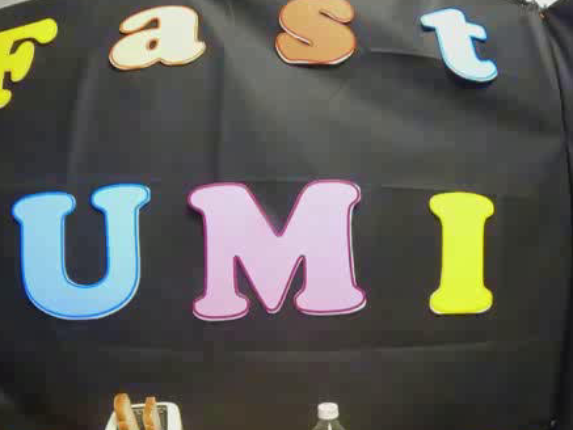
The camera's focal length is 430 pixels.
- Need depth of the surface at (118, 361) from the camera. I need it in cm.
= 77.7
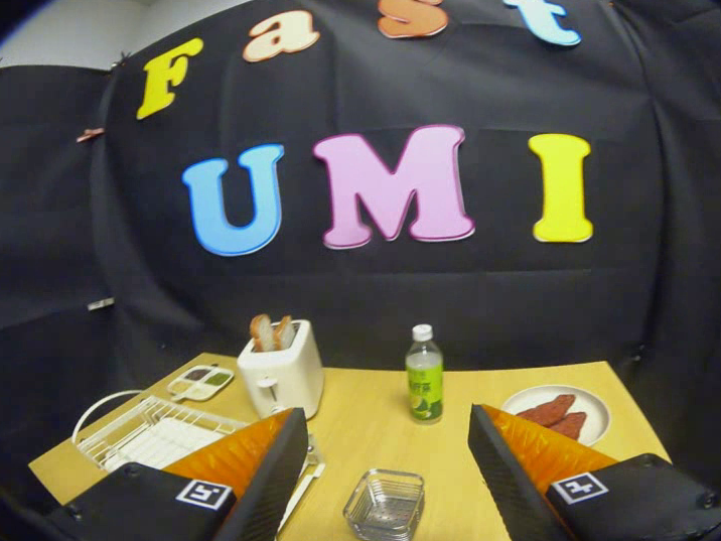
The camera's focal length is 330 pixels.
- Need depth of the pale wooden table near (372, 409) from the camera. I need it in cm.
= 58.4
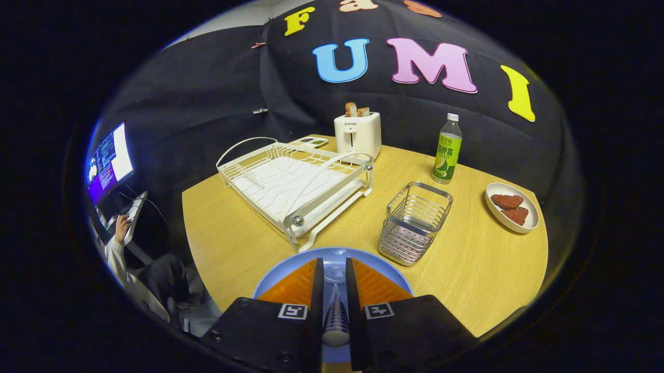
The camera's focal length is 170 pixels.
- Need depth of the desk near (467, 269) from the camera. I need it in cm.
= 18.0
